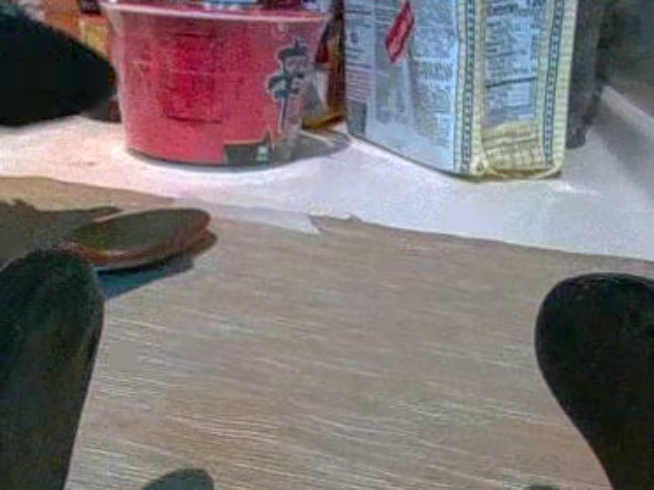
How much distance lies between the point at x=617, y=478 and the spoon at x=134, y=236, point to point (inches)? Approximately 8.0 inches
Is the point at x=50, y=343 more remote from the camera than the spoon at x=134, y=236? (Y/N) N
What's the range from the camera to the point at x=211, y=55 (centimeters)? Approximately 35.5 centimeters
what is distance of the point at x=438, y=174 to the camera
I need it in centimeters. Approximately 41.2 centimeters
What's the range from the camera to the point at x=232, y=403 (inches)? Approximately 6.9 inches
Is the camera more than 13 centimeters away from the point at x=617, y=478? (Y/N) N
